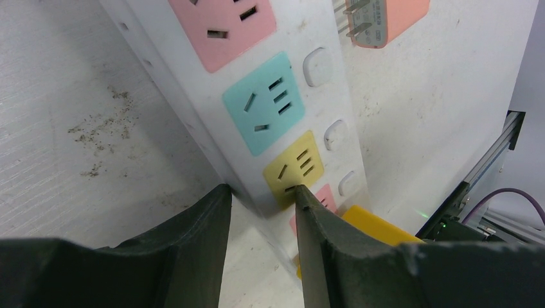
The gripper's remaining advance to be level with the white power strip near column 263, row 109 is 0.7 cm.
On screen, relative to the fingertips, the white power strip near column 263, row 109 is higher.
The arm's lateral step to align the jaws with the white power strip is 0.2 cm right.
